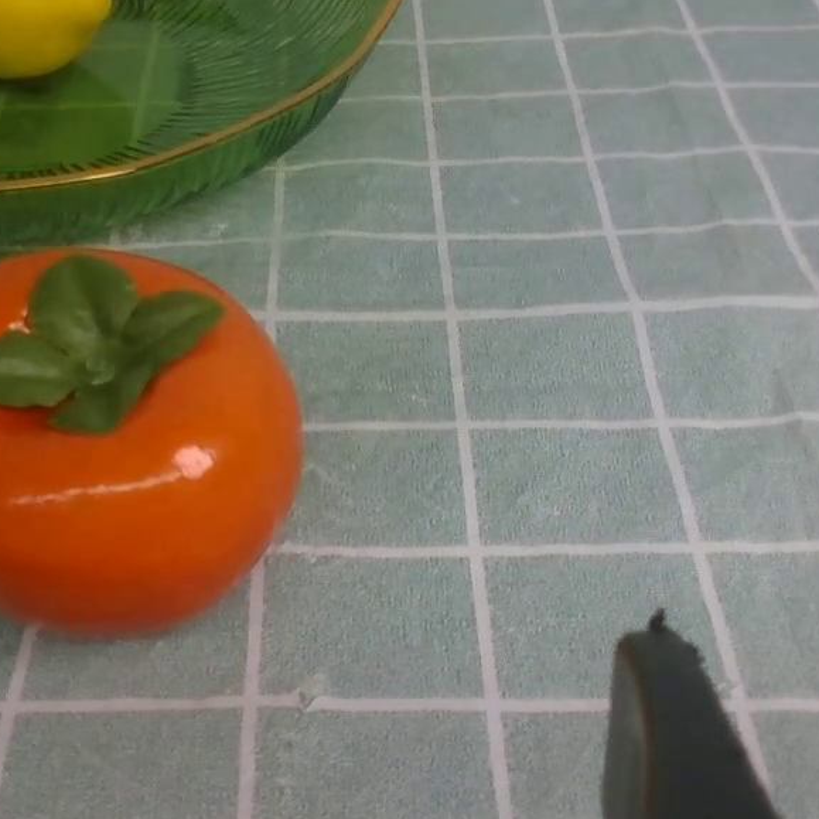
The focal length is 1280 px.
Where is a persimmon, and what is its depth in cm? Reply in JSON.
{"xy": [94, 419], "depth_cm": 24.2}
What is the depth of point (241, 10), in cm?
47.3
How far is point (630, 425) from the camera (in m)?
0.314
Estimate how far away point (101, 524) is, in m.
0.237
